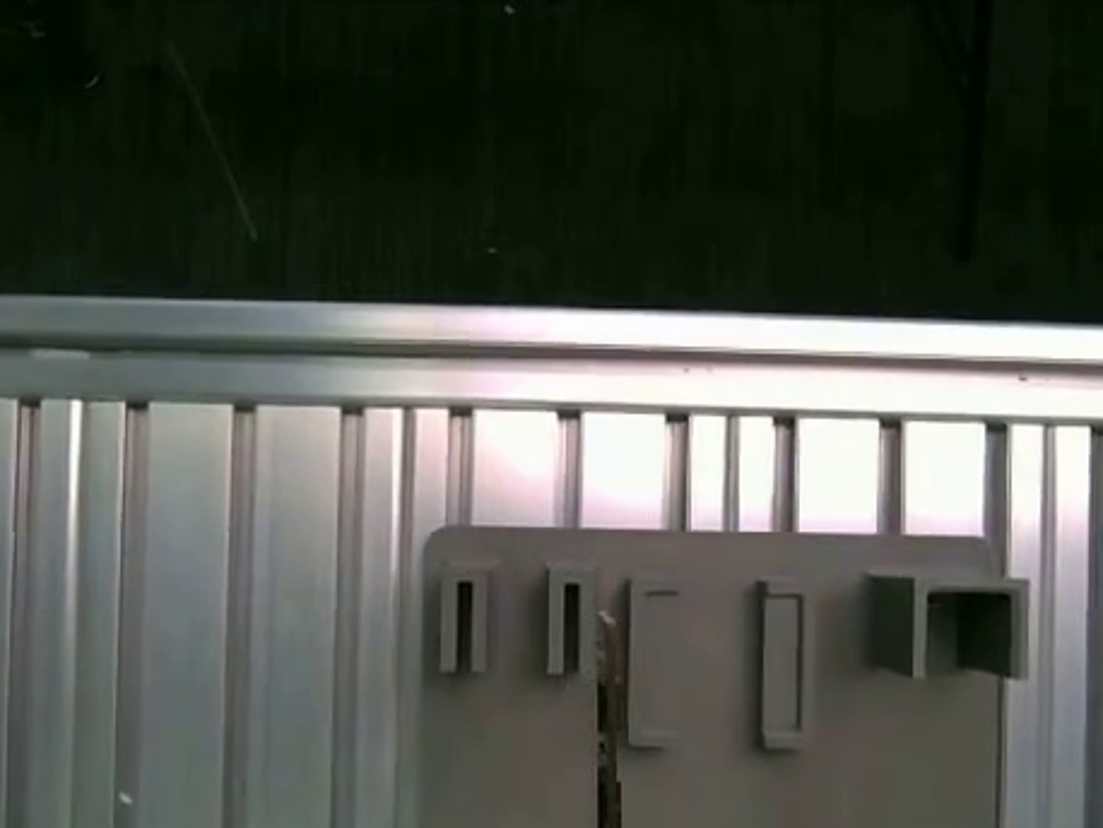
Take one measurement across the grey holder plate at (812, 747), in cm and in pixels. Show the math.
True span ≈ 20.7 cm
Edge pixels: (426, 782), (999, 793)
Apparent span = sqrt((999 - 426)^2 + (793 - 782)^2) = 573 px
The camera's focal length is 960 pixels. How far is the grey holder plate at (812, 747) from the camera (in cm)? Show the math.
Depth = focal length * true span / apparent span = 960 * 20.7 / 573 = 34.7 cm
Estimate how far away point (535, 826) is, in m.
0.341
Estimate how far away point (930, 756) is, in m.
0.344
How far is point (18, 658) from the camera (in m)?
0.345
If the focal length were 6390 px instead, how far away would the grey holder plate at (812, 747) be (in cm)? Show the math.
Depth = focal length * true span / apparent span = 6390 * 20.7 / 573 = 230.8 cm
